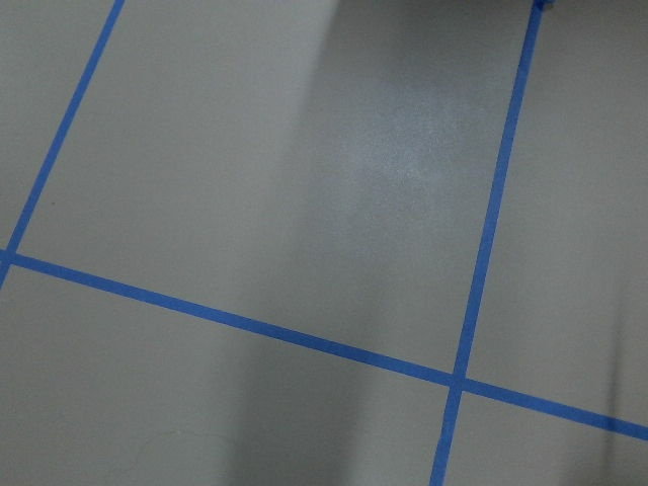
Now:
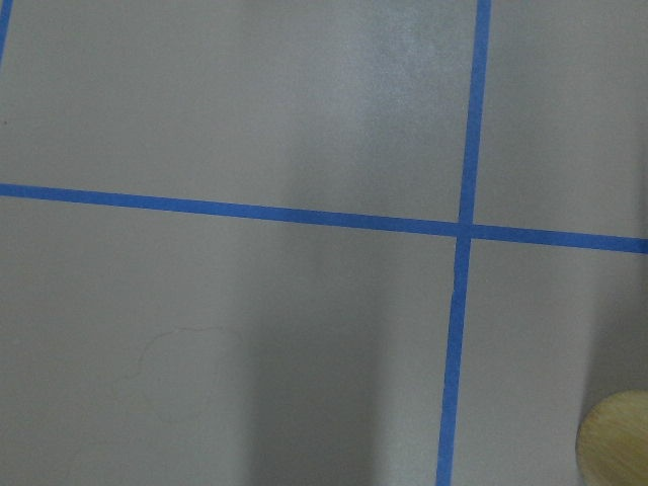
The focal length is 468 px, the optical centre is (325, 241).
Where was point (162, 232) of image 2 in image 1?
[181, 334]
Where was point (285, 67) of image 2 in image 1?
[319, 204]
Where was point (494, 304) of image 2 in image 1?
[475, 456]
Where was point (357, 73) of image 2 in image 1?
[382, 222]
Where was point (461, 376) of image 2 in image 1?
out of view
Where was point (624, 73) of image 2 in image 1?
[609, 267]
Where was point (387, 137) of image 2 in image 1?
[400, 284]
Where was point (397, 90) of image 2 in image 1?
[414, 244]
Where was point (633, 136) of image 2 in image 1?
[611, 323]
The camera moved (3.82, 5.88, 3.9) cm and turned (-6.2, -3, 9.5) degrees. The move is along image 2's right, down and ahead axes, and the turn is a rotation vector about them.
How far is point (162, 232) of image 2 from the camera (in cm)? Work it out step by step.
In image 1: (181, 334)
Lens distortion: small
Corrected for the turn = (181, 334) rotated by (6.2, 3, -9.5) degrees = (222, 301)
Disparity in y = 301 − 232 = 69 px
Pixels from centre = 301 − 241 = 60 px
Depth = (focal length × move down − pixels from centre × move ahead) ÷ disparity = (468 × 5.88 − 60 × 3.9) ÷ 69 = (2751.84 − 234) ÷ 69 = 2517.84 ÷ 69 = 36.5 cm
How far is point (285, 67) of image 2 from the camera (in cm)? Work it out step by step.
In image 1: (319, 204)
Lens distortion: small
Corrected for the turn = (319, 204) rotated by (6.2, 3, -9.5) degrees = (333, 152)
Disparity in y = 152 − 67 = 85 px
Pixels from centre = 152 − 241 = -89 px
Depth = (focal length × move down − pixels from centre × move ahead) ÷ disparity = (468 × 5.88 − (-89) × 3.9) ÷ 85 = (2751.84 − (-347.1)) ÷ 85 = 3098.94 ÷ 85 = 36.5 cm
